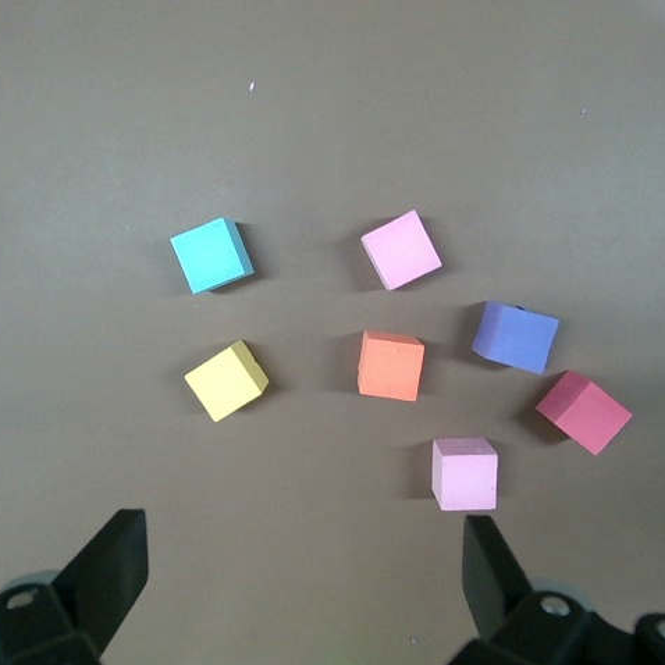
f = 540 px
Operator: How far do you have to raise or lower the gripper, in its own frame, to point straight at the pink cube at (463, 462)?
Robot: 4.1 inches down
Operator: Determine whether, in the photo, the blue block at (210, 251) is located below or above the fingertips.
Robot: above
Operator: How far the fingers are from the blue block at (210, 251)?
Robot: 16.9 inches
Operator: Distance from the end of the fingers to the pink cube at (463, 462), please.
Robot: 17.5 inches
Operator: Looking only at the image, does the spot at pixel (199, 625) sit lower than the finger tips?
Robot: yes
